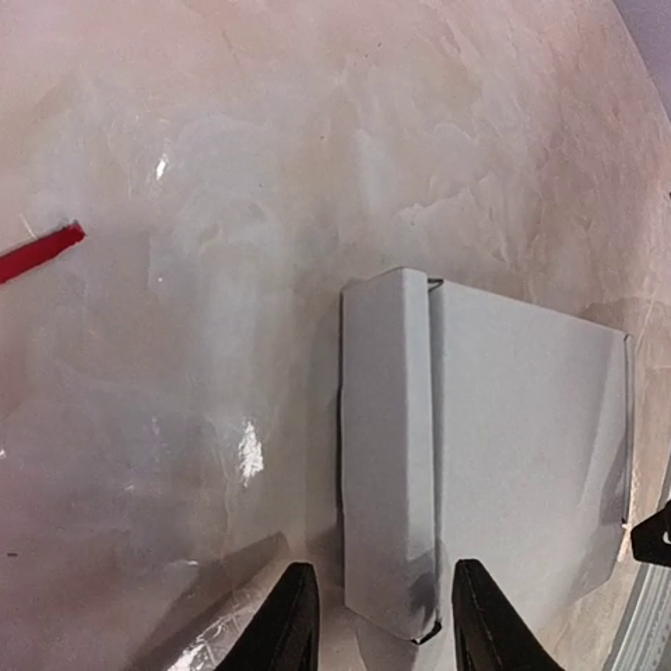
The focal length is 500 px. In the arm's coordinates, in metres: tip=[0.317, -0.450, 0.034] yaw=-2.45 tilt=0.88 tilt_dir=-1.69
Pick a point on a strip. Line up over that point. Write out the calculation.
Strip: pixel (27, 257)
Spot straight below the gripper: (383, 581)
Error right in the picture ~ -0.066 m
Error up in the picture ~ 0.065 m
Picture right, in the arm's axes = (cos(yaw), sin(yaw)) = (cos(-2.45), sin(-2.45)) = (-0.770, -0.638)
Picture up, in the arm's axes = (-sin(yaw), cos(yaw)) = (0.638, -0.770)
Move = error right * picture right + error up * picture up = -0.066 * (-0.770, -0.638) + 0.065 * (0.638, -0.770) = (0.092, -0.008) m
Target = tip + move = (0.317, -0.450) + (0.092, -0.008) = (0.409, -0.458) m
Length of the move = sqrt(0.092**2 + (-0.008)**2) = 0.092 m
Lined up already (within 0.02 m)? 0.092 >= 0.02, so no
